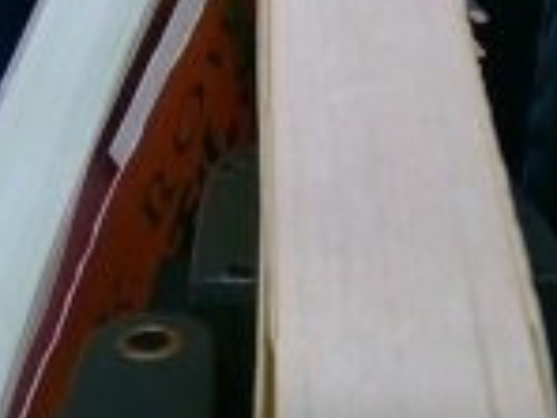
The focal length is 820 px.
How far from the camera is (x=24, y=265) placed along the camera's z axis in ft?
0.34

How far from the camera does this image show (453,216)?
7.3 cm

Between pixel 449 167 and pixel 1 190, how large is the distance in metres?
0.06

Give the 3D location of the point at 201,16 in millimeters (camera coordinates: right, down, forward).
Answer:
(-12, -29, 122)

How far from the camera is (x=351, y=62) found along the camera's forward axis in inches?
3.16

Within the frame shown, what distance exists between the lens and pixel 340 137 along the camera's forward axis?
0.08m

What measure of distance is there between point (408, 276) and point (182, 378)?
0.82 inches

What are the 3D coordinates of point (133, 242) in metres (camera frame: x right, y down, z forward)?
(-0.017, 0.004, 0.099)

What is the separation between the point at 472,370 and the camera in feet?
0.22

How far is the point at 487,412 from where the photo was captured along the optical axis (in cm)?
6.4

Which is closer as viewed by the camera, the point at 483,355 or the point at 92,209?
the point at 483,355

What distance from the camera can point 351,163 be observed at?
7.5 centimetres

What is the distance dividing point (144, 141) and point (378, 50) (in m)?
0.04

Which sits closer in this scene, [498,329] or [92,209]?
[498,329]

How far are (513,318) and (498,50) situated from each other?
226mm

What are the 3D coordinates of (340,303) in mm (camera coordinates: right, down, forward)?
(5, 8, 69)

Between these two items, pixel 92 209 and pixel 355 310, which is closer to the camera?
pixel 355 310

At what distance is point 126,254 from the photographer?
0.10 m

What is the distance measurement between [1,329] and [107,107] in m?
0.03

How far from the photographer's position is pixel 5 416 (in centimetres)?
9.5
